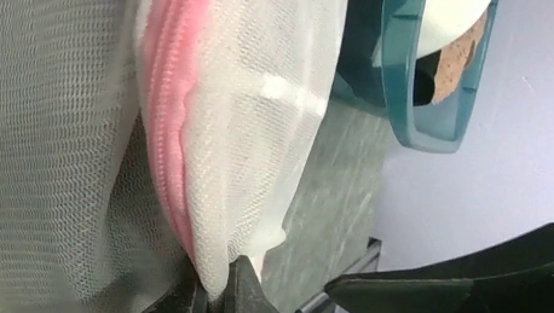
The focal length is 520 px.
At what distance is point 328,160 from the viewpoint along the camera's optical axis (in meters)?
0.480

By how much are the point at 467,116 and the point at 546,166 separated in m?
0.109

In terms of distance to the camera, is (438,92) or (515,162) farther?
(515,162)

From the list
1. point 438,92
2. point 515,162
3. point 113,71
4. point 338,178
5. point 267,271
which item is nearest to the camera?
point 113,71

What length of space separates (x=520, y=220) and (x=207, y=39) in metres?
0.636

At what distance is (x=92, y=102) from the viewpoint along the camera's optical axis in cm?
10.2

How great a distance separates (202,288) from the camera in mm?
110

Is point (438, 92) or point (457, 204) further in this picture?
point (457, 204)

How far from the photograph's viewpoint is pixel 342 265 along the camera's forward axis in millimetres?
600

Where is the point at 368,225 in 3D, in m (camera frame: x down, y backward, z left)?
(0.088, -0.665, -0.115)

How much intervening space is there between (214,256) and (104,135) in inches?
1.32

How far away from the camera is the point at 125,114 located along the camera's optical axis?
0.101 metres

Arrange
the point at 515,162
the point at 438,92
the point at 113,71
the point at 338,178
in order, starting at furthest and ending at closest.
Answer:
1. the point at 515,162
2. the point at 438,92
3. the point at 338,178
4. the point at 113,71

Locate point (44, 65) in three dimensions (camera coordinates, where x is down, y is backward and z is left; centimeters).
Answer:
(-1.8, -10.4, 4.7)

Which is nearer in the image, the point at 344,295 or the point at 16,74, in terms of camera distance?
the point at 16,74

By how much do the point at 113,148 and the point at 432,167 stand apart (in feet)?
2.066

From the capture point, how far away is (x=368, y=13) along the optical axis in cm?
33.8

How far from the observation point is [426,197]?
0.696m

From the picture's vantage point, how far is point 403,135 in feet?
1.177

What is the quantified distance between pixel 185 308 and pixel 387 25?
259mm

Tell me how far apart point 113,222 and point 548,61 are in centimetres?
62.4

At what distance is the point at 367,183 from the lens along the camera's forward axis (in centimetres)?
61.6

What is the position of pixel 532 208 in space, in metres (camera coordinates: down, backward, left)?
(0.063, -0.641, -0.306)
